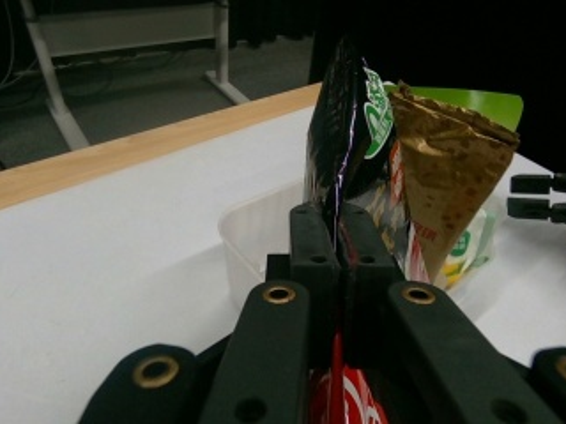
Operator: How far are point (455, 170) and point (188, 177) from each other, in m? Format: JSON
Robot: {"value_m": 0.304}
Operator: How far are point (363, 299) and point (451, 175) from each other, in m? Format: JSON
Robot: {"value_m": 0.197}
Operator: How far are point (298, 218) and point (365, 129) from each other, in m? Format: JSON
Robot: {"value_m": 0.045}
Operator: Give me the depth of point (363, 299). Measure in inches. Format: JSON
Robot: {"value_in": 3.1}
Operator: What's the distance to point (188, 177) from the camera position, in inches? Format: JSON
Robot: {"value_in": 17.8}
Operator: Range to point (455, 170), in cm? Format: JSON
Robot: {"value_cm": 24.5}
